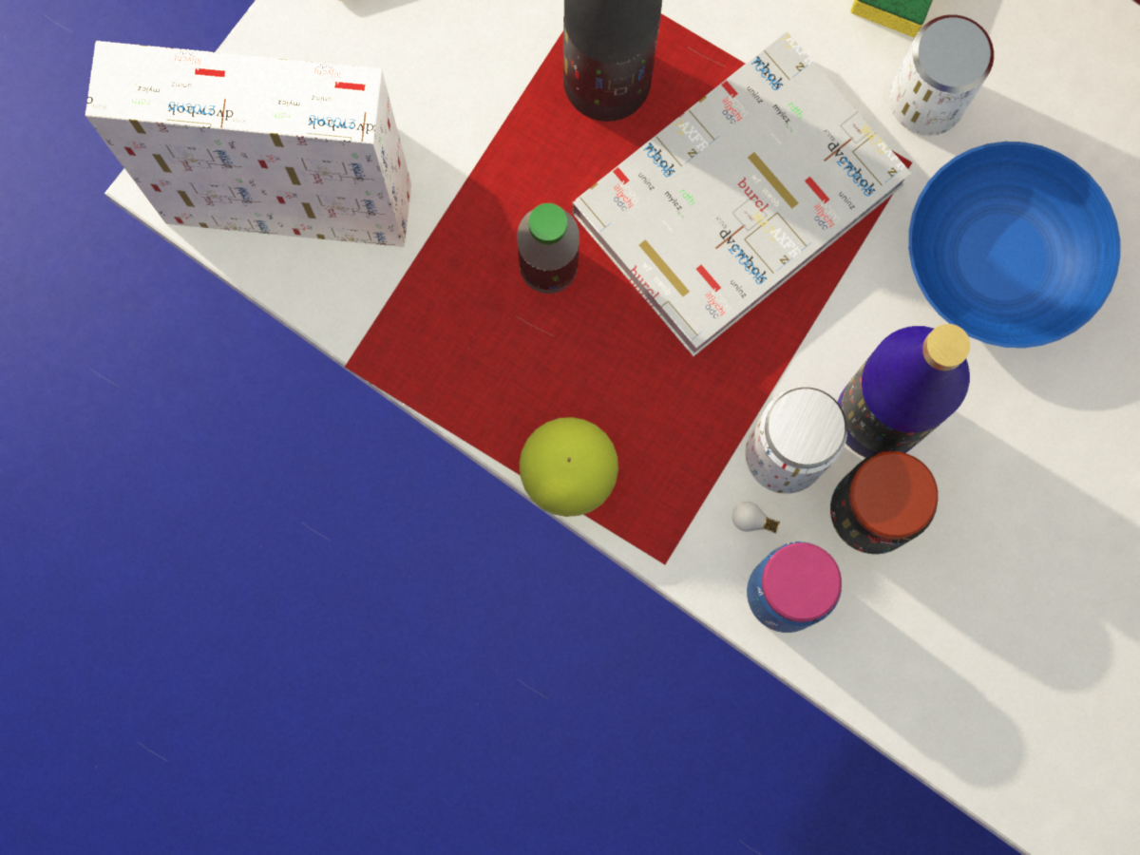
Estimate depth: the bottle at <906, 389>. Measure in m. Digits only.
1.49
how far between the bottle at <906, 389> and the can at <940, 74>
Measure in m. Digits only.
0.29
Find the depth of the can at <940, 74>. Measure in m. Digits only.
1.63
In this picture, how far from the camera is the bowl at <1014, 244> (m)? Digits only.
1.73
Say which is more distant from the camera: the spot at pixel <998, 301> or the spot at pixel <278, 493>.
spot at pixel <278, 493>
